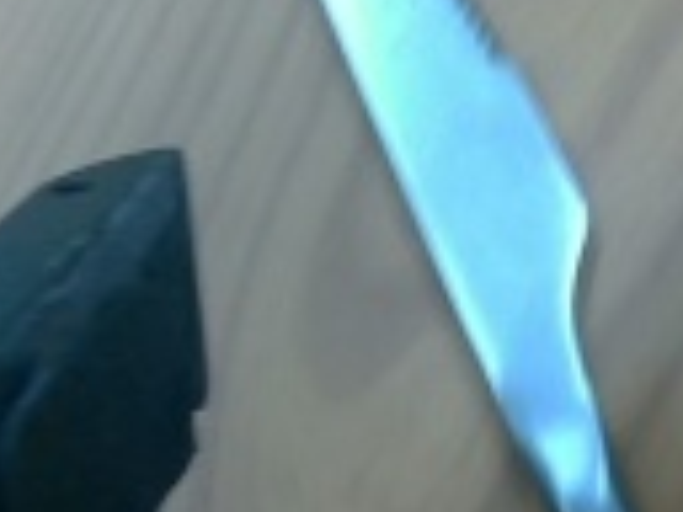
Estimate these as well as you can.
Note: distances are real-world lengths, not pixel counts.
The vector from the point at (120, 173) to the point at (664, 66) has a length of 0.09 m.
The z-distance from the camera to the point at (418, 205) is 0.16 m.
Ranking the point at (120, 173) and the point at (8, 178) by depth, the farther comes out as the point at (8, 178).
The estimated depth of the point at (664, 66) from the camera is 0.16 m.
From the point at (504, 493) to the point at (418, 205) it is 0.04 m.
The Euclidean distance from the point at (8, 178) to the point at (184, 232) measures 0.08 m.
